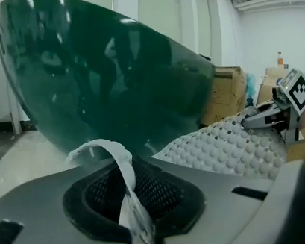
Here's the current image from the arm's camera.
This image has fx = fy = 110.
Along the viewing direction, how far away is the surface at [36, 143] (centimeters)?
49.4 centimeters, roughly.

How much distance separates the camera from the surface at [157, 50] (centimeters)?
I'd say 28.1 centimeters.

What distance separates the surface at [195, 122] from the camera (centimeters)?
I'd estimate 68.5 centimeters.

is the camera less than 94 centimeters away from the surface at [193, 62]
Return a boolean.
true

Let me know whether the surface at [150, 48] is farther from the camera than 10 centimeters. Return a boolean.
true

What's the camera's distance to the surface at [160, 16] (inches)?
Around 39.9 inches.

